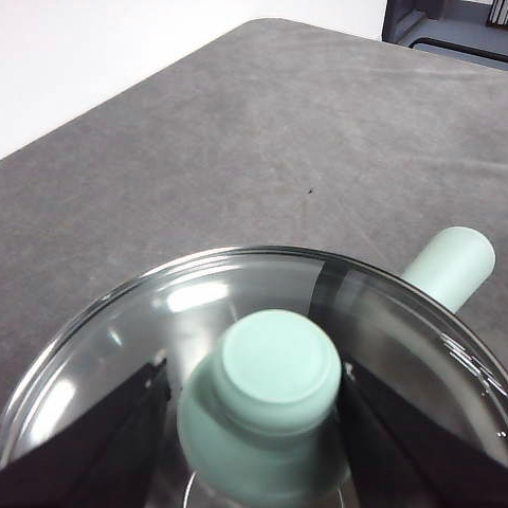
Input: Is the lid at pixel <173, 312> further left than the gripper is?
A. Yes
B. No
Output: A.
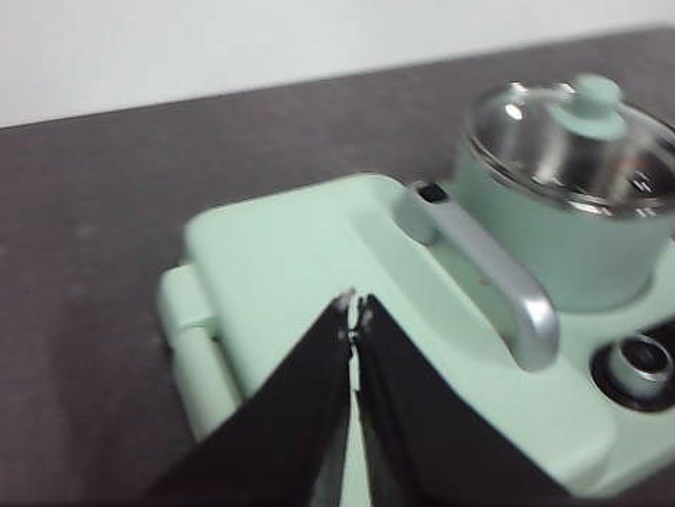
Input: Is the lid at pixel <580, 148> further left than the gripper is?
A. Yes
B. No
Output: B.
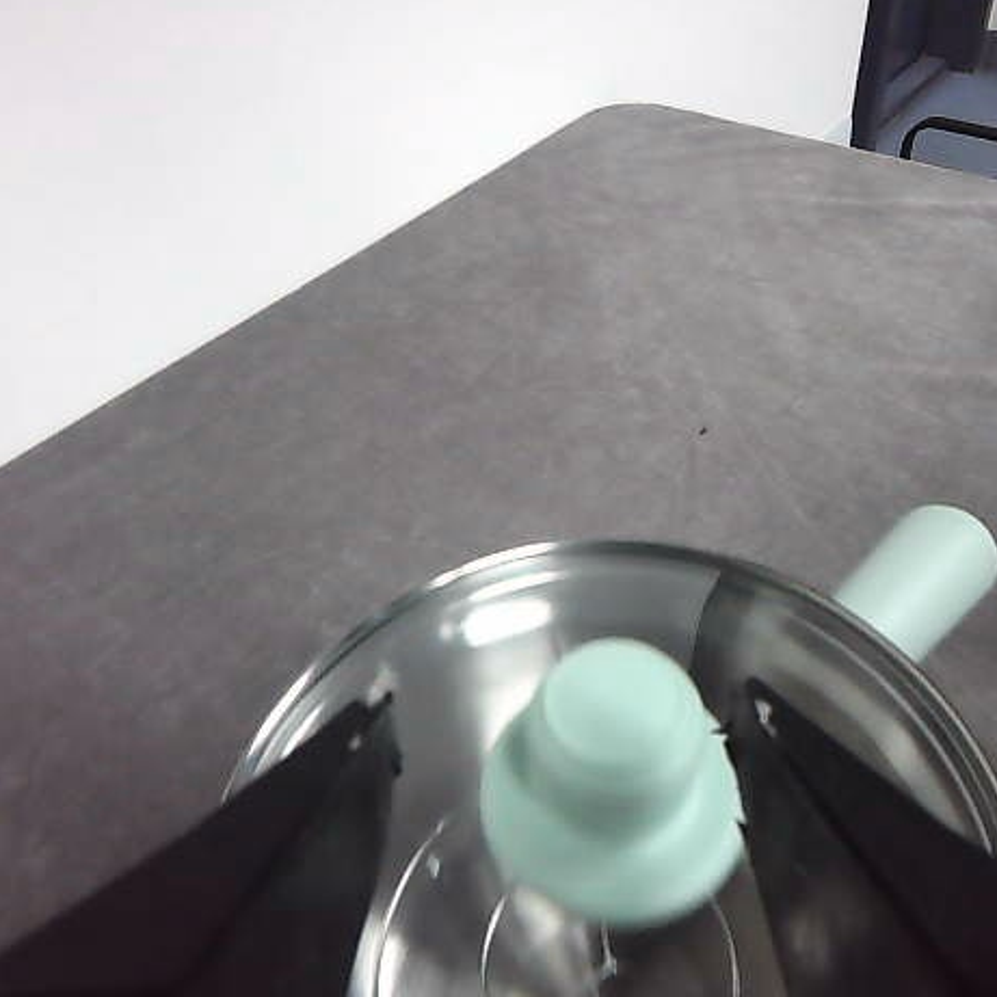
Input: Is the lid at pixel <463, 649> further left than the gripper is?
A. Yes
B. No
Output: A.
